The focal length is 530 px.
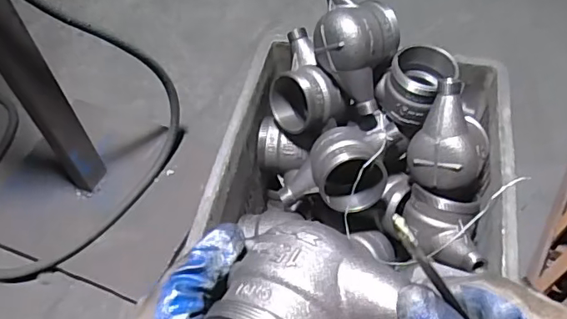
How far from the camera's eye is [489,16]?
1104 mm

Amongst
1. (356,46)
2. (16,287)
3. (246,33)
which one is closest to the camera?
(356,46)

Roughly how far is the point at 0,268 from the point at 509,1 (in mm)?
1103

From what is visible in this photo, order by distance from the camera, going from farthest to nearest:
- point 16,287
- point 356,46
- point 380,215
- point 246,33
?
point 246,33 → point 16,287 → point 380,215 → point 356,46

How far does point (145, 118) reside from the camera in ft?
3.18

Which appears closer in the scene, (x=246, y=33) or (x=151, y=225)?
(x=151, y=225)

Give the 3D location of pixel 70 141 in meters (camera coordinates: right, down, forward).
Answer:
(-0.316, -0.027, 0.779)

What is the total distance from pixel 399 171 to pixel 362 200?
0.09 meters

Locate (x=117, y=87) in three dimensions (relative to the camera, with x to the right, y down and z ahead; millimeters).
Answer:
(-324, -140, 1025)

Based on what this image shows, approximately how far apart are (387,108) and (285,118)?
0.424 ft

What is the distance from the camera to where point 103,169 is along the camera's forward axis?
0.88 metres

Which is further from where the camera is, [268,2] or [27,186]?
[268,2]

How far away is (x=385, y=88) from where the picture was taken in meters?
0.65

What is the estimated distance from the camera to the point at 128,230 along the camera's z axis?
84.7 centimetres

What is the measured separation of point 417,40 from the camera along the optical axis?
1076 millimetres

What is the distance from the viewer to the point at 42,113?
2.345 ft

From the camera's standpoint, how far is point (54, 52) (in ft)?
3.53

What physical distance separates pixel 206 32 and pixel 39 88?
1.552 feet

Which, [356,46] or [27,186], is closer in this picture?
[356,46]

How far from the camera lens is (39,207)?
2.870 ft

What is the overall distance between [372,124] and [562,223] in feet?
0.87

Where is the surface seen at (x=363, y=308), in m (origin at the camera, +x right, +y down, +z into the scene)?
(0.041, 0.076, 0.270)

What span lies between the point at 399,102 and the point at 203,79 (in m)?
0.50
